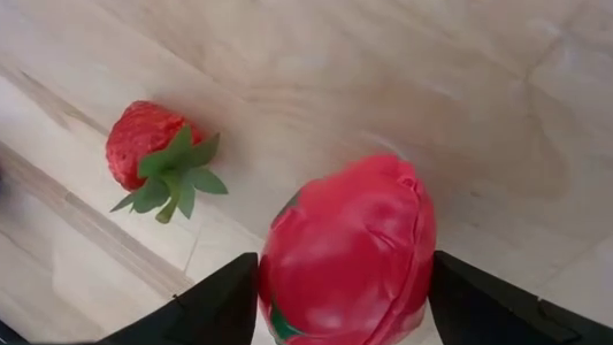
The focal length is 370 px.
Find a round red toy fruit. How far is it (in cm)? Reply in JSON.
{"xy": [352, 276], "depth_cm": 8.9}
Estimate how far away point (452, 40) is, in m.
0.093
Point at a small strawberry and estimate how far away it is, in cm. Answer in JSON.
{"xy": [150, 150], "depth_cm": 11.7}
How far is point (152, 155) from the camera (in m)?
0.117
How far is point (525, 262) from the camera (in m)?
0.112
